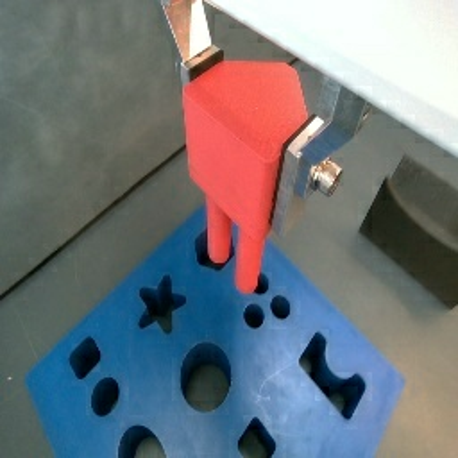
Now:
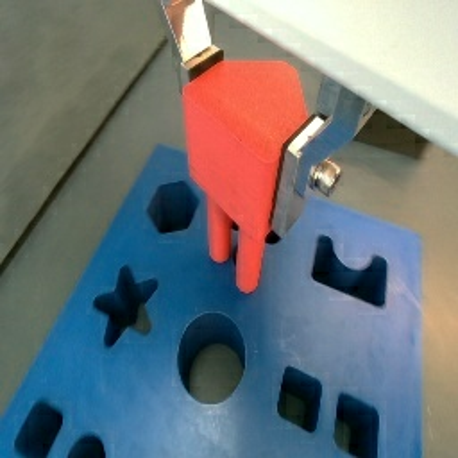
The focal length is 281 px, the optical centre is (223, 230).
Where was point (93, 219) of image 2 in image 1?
[158, 219]
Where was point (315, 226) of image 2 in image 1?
[317, 323]
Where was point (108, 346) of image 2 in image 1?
[140, 326]
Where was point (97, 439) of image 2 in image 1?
[116, 385]
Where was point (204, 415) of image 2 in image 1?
[187, 414]
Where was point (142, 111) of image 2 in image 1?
hidden
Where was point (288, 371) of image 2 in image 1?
[255, 421]
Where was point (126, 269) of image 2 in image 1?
[167, 277]
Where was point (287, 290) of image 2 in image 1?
[276, 361]
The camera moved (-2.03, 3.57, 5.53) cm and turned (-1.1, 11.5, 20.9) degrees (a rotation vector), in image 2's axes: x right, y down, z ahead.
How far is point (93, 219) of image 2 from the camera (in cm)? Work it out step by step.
In image 1: (158, 219)
Lens distortion: small
Without the rotation = (158, 219) rotated by (1.1, -11.5, -20.9) degrees = (95, 249)
Shift in y = 249 - 219 = 30 px
Pixels from centre = 249 - 230 = 19 px
Depth = (focal length * move down - pixels from centre * move ahead) / shift = (281 * 3.57 - 19 * 5.53) / 30 = (1003.17 - 105.07) / 30 = 898.1 / 30 = 29.9 cm
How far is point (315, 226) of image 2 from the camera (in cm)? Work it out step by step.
In image 1: (317, 323)
Lens distortion: small, but non-square pixels can throw off triangulation
Depth by eye ≈ 21.6 cm
